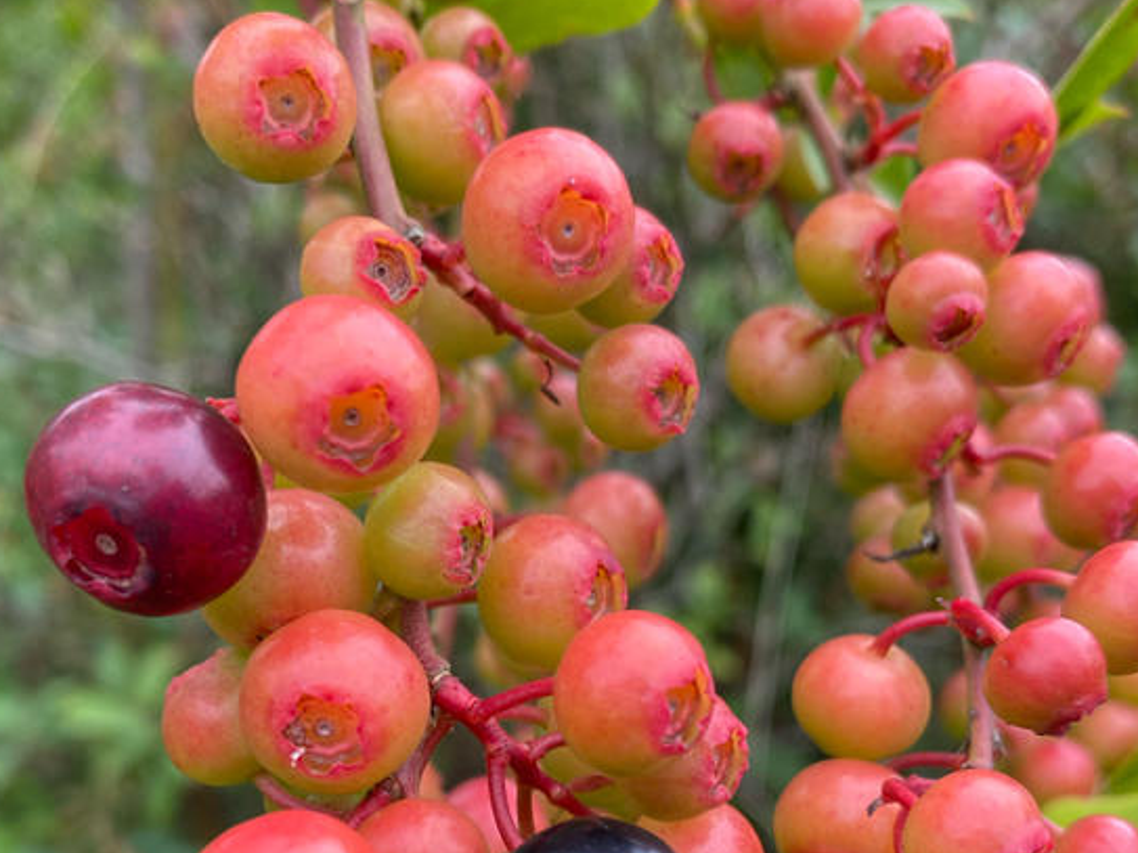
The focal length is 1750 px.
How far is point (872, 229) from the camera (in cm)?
10.7
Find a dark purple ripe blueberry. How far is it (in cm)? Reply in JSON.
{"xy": [145, 497], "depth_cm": 7.9}
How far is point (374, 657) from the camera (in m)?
0.081
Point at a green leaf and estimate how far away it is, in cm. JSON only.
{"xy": [1115, 805], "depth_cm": 10.3}
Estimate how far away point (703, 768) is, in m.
0.084
